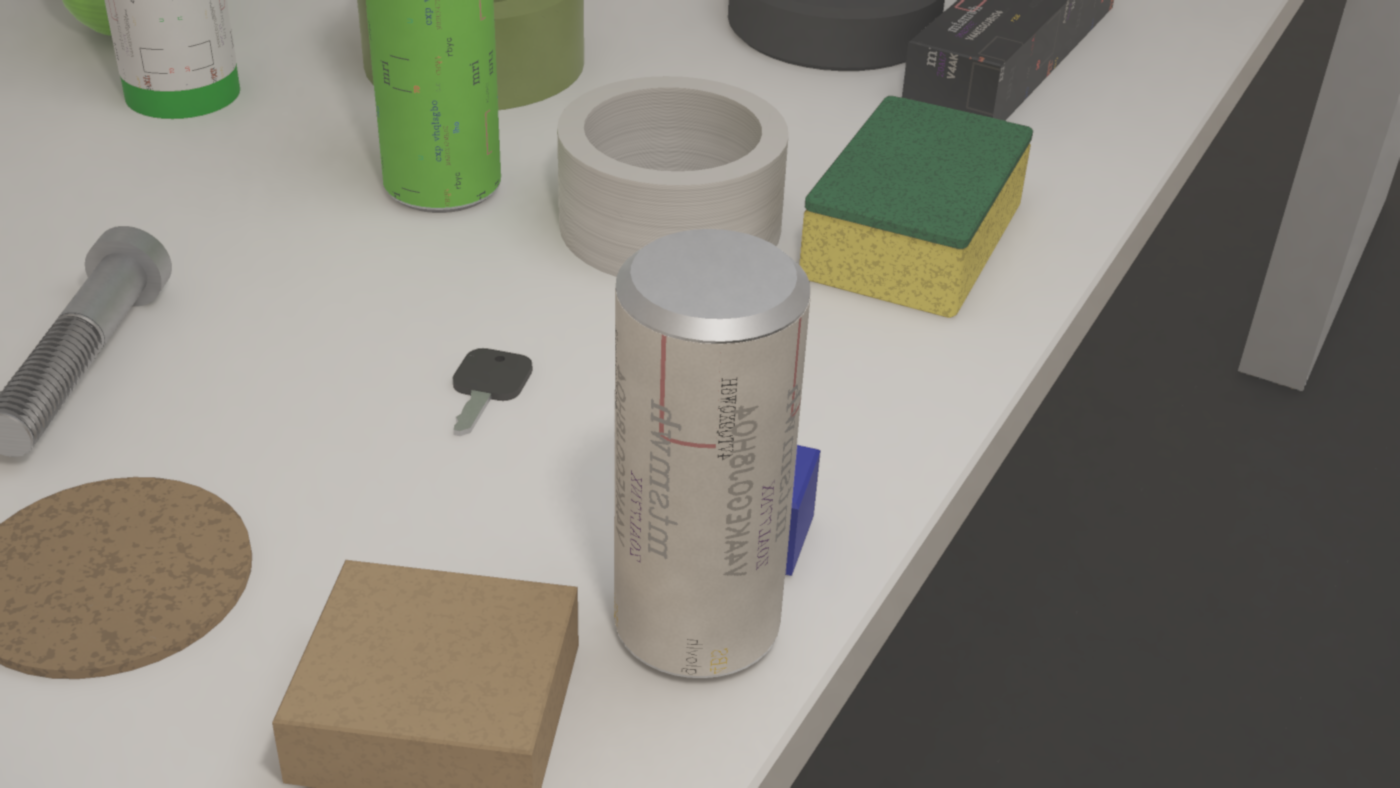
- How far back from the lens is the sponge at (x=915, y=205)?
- ~25.7 in.
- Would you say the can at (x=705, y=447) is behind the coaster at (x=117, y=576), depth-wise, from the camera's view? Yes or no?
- No.
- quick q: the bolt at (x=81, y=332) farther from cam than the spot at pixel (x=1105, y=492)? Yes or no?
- No.
